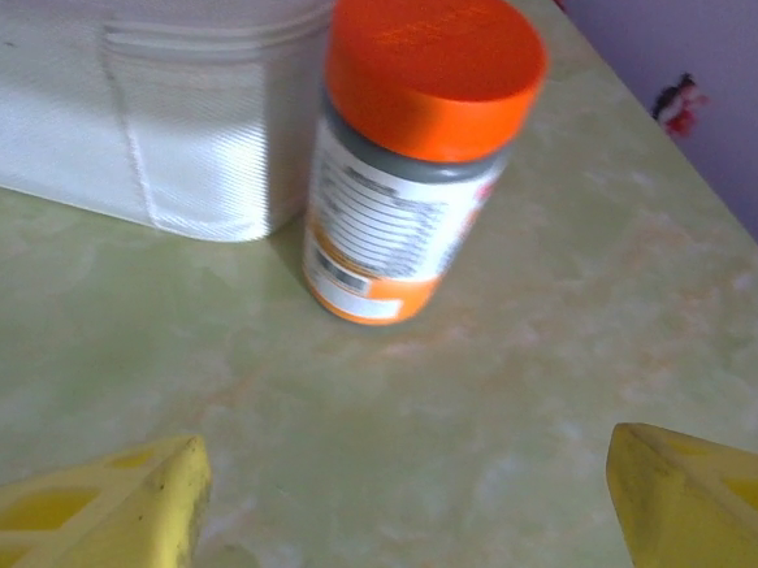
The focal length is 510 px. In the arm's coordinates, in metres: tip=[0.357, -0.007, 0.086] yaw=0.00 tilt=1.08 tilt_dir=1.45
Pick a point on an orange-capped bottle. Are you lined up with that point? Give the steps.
Orange-capped bottle: at (415, 139)
Where the gripper would land if lowered vertically: (359, 523)
Error right in the picture: about -0.001 m
Error up in the picture: about 0.063 m
Picture right, in the arm's axes = (cos(yaw), sin(yaw)) = (cos(0.00), sin(0.00)) = (1.000, 0.000)
Picture up, in the arm's axes = (-sin(yaw), cos(yaw)) = (0.000, 1.000)
Move = error right * picture right + error up * picture up = -0.001 * (1.000, 0.000) + 0.063 * (0.000, 1.000) = (-0.001, 0.063) m
Goal = tip + move = (0.357, -0.007) + (-0.001, 0.063) = (0.356, 0.056) m
Length of the move = sqrt((-0.001)^2 + 0.063^2) = 0.063 m
Lined up (within 0.02 m)? 0.063 >= 0.02, so no
